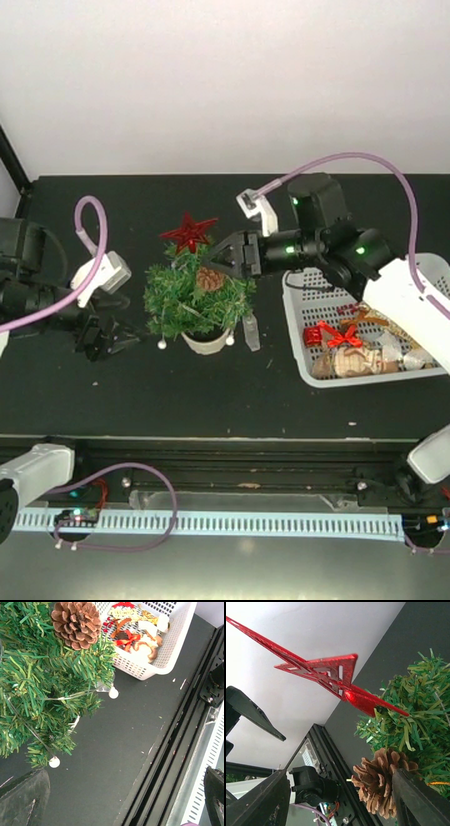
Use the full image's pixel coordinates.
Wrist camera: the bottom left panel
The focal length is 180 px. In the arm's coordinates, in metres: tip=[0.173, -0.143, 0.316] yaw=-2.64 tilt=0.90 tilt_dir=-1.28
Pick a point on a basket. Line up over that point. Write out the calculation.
Basket: pixel (172, 653)
Where the gripper would land: (88, 792)
Offset right in the image: about 0.160 m
Offset up in the image: about 0.305 m
Image right, in the arm's axes = (cos(yaw), sin(yaw)) = (cos(-2.64), sin(-2.64)) = (-0.877, -0.481)
Image up, in the arm's axes = (-sin(yaw), cos(yaw)) = (0.481, -0.877)
Move = offset right * image right + offset up * image up = 0.160 * (-0.877, -0.481) + 0.305 * (0.481, -0.877) = (0.006, -0.344) m
Goal = tip + move = (0.173, -0.143) + (0.006, -0.344) = (0.179, -0.487) m
Distance to move = sqrt(0.006^2 + (-0.344)^2) = 0.344 m
Lined up already (within 0.02 m)? 0.344 >= 0.02, so no
